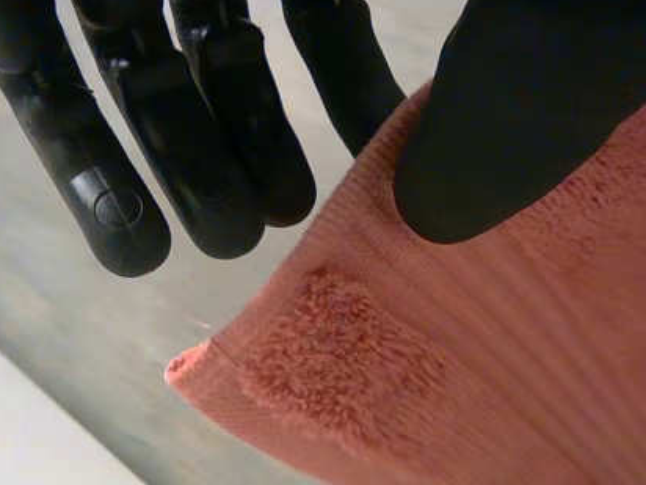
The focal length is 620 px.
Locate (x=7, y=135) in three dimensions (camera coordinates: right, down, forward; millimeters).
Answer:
(-391, -132, 747)

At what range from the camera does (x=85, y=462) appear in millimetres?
592

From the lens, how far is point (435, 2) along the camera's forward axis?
57.3 centimetres

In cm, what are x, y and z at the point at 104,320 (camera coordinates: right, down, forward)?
(-23.5, 8.4, 64.8)

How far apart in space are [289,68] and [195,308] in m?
0.255

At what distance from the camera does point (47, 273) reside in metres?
0.687

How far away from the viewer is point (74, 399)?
644 millimetres

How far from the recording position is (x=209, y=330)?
23.64 inches

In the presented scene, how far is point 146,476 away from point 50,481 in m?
0.089

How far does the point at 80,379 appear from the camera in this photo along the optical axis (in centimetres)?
64.7

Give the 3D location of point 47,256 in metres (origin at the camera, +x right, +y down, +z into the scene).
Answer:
(-0.316, 0.016, 0.692)

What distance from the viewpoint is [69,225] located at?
0.687 metres

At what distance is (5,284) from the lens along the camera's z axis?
0.708 metres

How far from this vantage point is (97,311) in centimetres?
65.3

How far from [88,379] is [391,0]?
49.1 centimetres
